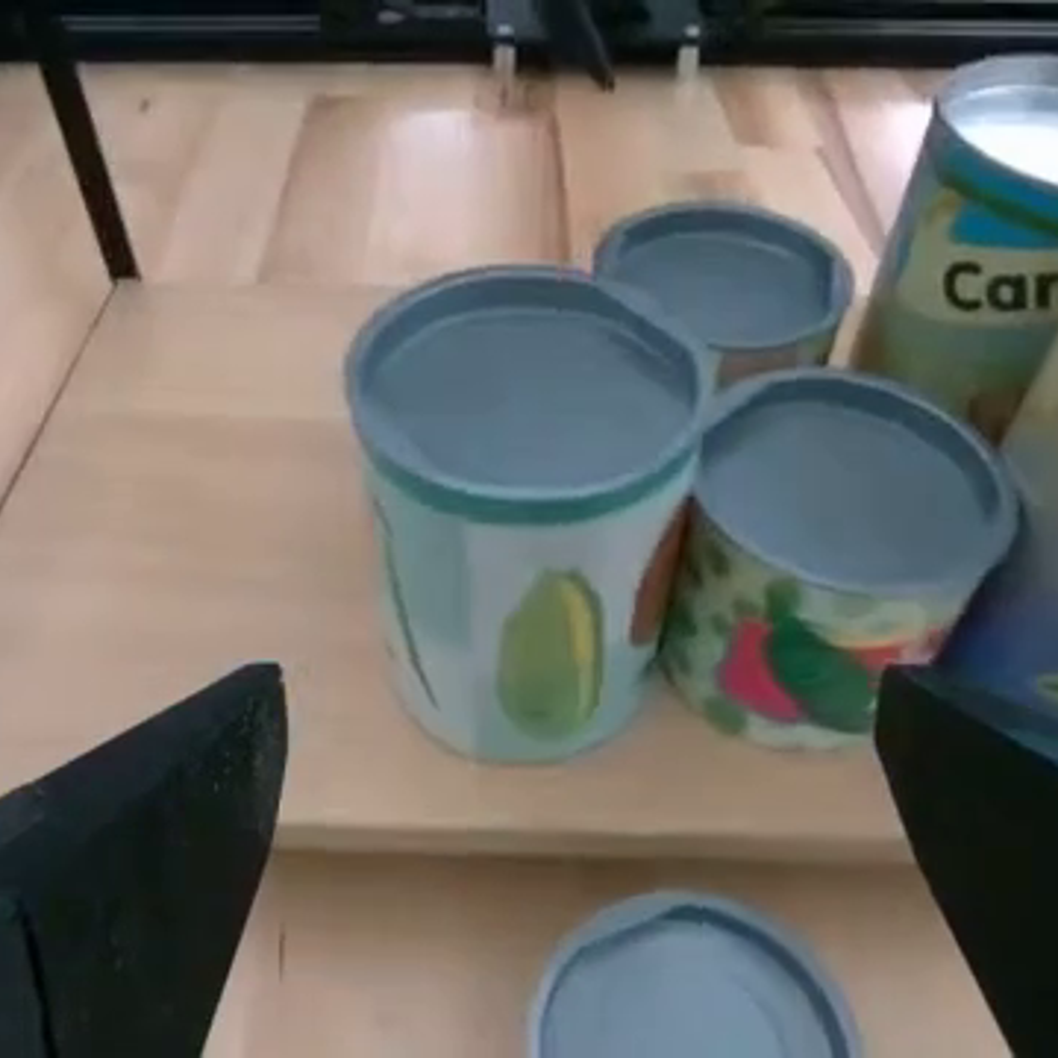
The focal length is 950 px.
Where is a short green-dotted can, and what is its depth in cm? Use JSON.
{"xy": [856, 504], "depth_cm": 19.1}
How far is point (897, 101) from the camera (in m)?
0.53
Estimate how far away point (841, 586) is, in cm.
17.1
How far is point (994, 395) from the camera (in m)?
0.22
